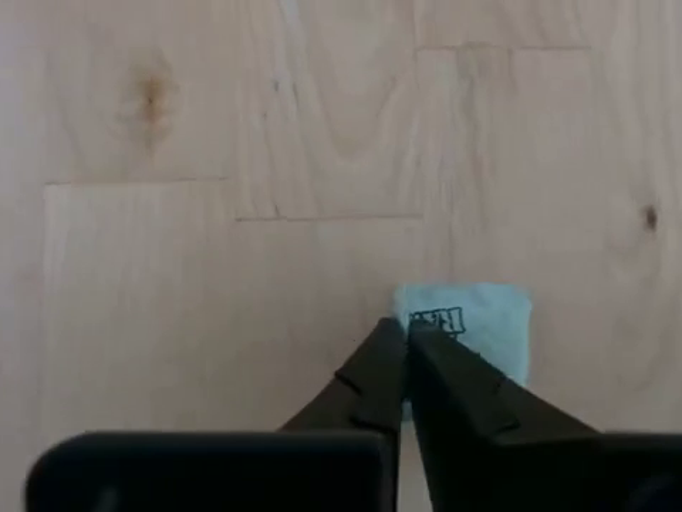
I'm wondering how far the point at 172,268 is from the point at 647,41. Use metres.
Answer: 0.138
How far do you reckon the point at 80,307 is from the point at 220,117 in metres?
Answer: 0.058
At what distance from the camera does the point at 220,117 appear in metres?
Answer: 0.119
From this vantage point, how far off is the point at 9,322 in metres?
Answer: 0.114
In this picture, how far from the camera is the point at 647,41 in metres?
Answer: 0.120
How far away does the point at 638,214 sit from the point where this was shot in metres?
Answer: 0.116
